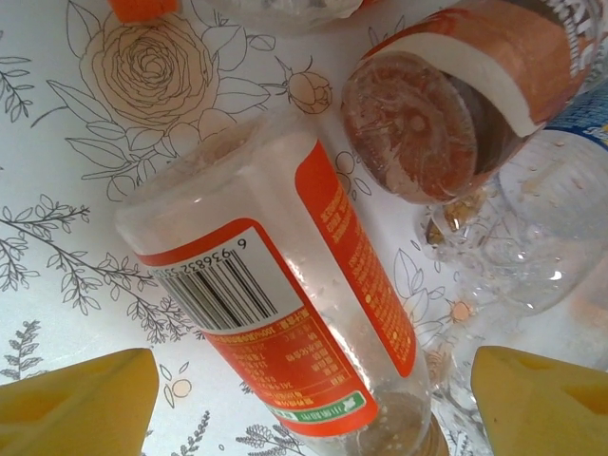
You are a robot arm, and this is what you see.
**what is distance of point (538, 235) to the camera**
19cm.

**Point (382, 291) and point (538, 235): distance?**
14cm.

**is point (293, 84) further away than 20cm from cam
Write 1 for yes and 0 for no.**
0

**Distance from camera: which is greater, point (199, 109) or point (148, 420)?**
Point (199, 109).

**how far point (148, 420) from point (185, 88)**
10cm.

**Depth to point (85, 304), please.**
12cm.

**Can you tell me whether point (185, 88) or point (382, 291) is closer to the camera?**
Point (382, 291).

